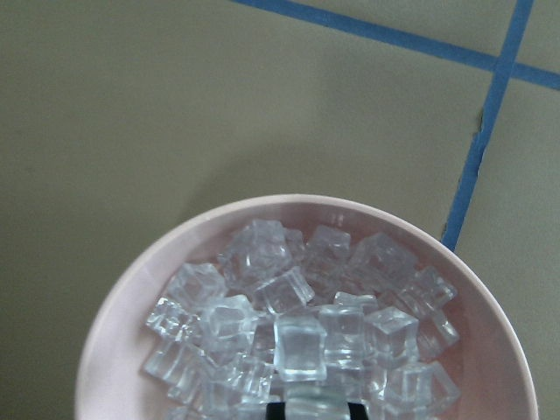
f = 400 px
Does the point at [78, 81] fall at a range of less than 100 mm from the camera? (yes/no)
No
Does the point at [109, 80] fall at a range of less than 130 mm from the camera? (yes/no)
No
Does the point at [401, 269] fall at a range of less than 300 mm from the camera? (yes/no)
Yes
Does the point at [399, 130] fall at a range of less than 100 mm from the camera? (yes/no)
No
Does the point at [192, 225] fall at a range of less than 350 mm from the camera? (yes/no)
Yes
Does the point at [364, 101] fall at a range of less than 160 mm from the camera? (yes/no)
No
